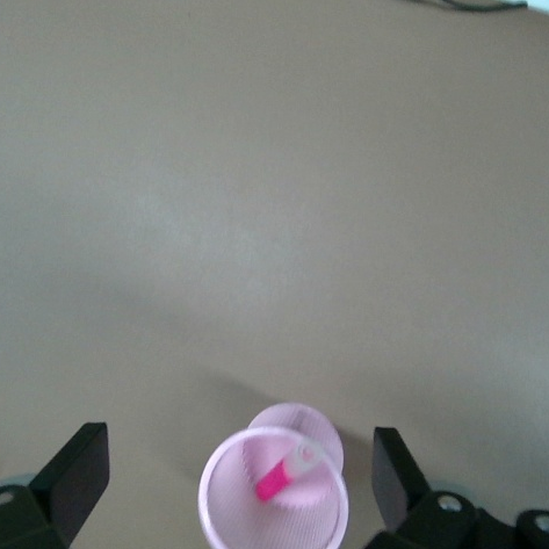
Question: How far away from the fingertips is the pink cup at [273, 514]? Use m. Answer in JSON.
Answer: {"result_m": 0.197}

